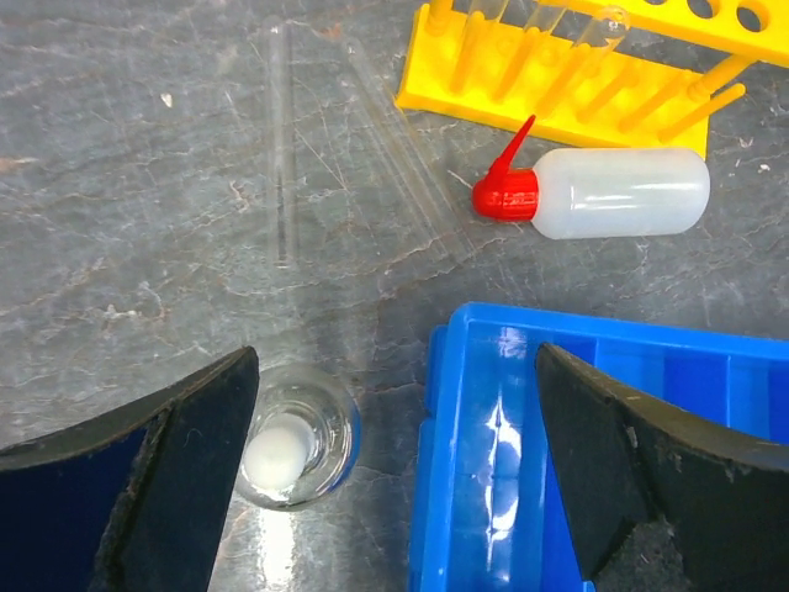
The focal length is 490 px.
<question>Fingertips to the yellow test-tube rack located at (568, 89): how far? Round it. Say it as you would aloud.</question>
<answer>twenty-five centimetres</answer>
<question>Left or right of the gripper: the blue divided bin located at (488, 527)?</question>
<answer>right</answer>
